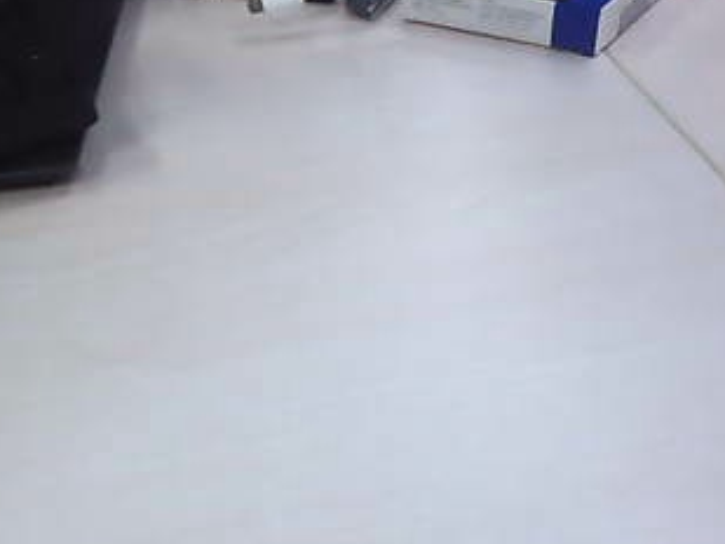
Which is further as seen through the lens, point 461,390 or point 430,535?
point 461,390

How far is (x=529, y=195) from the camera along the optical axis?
1.282 ft

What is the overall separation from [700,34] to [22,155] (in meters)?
0.299

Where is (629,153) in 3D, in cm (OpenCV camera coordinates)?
(9.8, -4.4, 41.2)

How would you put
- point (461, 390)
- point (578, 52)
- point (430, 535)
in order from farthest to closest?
point (578, 52)
point (461, 390)
point (430, 535)

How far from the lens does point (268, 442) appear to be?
0.291m

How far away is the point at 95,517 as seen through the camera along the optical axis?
0.884 feet

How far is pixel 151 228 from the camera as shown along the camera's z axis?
0.381 meters

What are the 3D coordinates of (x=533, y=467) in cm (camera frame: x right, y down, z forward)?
(4.4, 5.1, 28.2)

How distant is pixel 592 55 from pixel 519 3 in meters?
0.039

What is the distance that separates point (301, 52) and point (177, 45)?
6.2 cm

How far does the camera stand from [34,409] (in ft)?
0.997

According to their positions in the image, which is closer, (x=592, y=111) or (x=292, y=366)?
(x=292, y=366)

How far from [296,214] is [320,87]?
0.335 ft

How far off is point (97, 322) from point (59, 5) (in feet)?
0.782

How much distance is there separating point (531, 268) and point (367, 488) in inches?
4.34

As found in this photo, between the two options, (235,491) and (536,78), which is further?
(536,78)

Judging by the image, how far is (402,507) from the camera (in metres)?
0.272

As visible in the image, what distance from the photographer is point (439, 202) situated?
388 millimetres

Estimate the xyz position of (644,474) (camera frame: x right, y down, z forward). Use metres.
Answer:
(0.071, 0.052, 0.280)

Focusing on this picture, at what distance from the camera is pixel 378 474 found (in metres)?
0.280

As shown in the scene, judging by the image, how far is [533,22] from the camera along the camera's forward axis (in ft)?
1.586

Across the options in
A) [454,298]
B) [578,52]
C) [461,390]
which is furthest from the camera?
[578,52]
